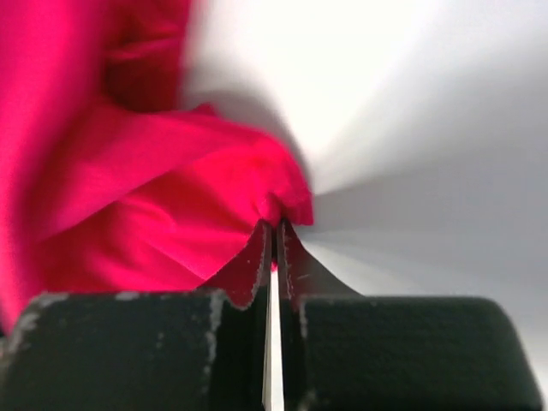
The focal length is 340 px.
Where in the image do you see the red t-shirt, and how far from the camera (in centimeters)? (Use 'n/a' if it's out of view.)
(x=154, y=198), 16.2 cm

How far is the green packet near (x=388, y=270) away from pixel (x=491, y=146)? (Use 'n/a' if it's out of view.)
n/a

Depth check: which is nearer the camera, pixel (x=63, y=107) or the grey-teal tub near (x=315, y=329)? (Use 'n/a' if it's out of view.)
n/a

